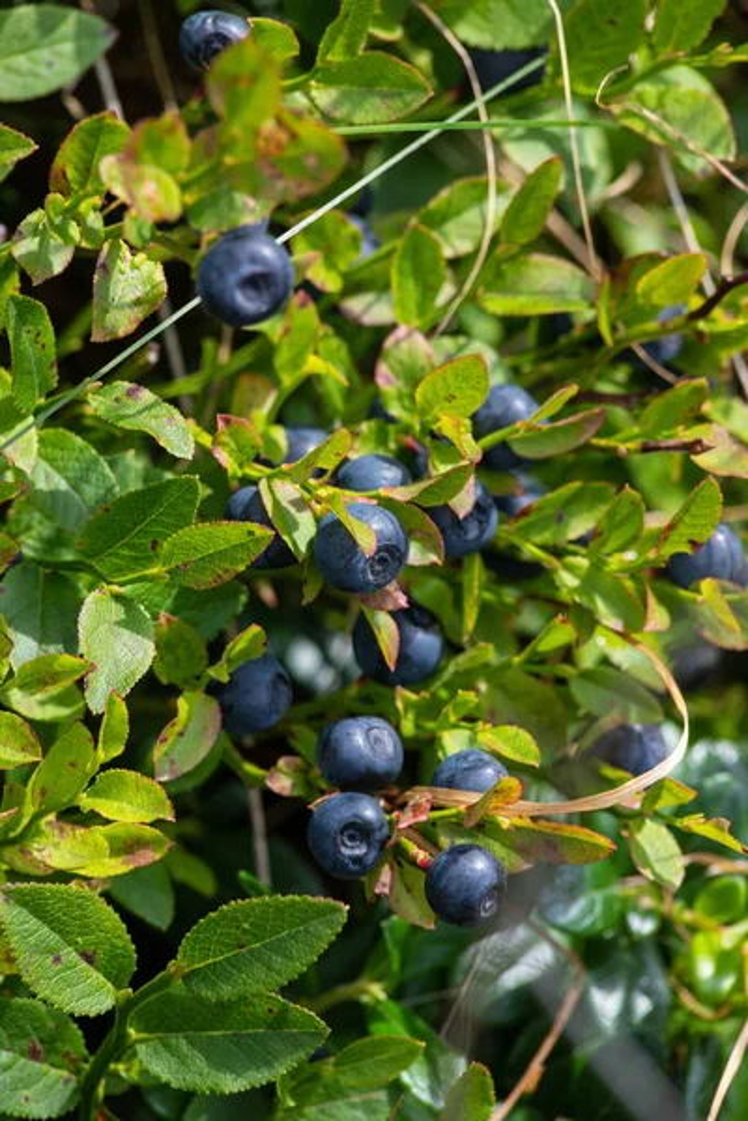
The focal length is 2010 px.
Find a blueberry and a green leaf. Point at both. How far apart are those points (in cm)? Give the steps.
Blueberry: pixel (245, 277), depth ~ 16.3 cm
Green leaf: pixel (221, 1039), depth ~ 17.2 cm
Difference in the image plane ~ 6.4 cm
Depth difference = 17.2 - 16.3 = 0.9 cm
Straight-line distance = sqrt(difference in the image plane**2 + depth difference**2) = sqrt(6.4**2 + 0.9**2) = 6.5 cm
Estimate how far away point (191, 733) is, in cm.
17.9
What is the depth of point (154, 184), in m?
0.148
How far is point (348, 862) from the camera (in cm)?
17.7
